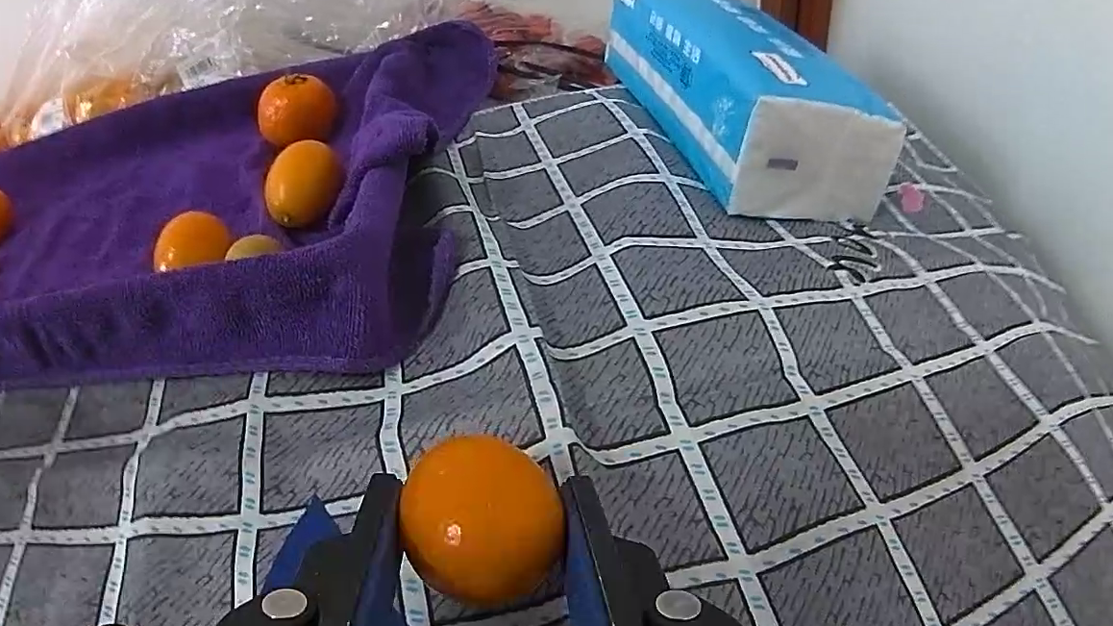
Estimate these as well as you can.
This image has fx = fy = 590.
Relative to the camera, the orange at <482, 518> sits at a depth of 10 centimetres.
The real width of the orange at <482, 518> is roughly 3 centimetres.
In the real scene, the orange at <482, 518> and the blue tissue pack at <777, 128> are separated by 18 centimetres, point to point.
